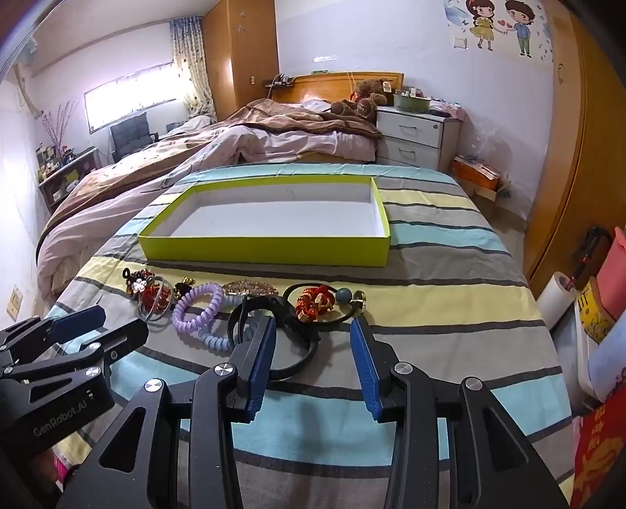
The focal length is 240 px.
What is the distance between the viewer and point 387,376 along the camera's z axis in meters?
0.073

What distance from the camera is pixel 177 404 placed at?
0.062m

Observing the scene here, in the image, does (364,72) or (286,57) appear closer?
(364,72)

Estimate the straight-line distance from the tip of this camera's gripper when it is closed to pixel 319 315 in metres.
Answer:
0.053

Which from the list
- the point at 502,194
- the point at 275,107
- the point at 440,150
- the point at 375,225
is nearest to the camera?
the point at 375,225

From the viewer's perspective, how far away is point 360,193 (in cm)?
32.1

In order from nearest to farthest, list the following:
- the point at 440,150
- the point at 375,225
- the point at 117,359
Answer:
1. the point at 117,359
2. the point at 375,225
3. the point at 440,150

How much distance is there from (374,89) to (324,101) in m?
0.528

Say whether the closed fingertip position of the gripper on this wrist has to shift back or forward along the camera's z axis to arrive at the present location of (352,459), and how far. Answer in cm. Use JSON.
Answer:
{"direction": "back", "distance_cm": 3.0}

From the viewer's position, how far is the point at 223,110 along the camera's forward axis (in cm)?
218.4

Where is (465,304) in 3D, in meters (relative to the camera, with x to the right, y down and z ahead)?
(0.135, 0.036, 0.177)

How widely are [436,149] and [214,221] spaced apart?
116.9 cm

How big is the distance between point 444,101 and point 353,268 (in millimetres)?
1602

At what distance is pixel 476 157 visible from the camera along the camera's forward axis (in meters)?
1.151

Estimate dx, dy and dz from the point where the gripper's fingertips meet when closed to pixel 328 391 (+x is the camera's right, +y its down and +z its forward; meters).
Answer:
(0.010, 0.044, 0.006)

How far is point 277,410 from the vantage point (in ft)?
0.412

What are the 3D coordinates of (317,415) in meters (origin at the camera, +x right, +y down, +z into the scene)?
(0.004, 0.091, 0.123)

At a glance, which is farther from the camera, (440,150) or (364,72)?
(364,72)

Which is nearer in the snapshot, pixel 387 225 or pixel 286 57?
pixel 387 225

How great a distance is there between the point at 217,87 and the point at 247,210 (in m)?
2.738

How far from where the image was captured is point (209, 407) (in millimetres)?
58

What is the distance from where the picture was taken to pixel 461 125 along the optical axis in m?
1.116

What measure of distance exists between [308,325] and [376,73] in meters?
1.871

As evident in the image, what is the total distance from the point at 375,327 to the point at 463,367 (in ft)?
0.246

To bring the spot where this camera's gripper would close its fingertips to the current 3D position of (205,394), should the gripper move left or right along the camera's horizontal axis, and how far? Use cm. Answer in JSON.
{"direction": "left", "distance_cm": 3.4}

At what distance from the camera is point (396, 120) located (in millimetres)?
1064

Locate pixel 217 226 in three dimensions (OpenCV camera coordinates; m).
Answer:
(-0.121, -0.048, 0.293)
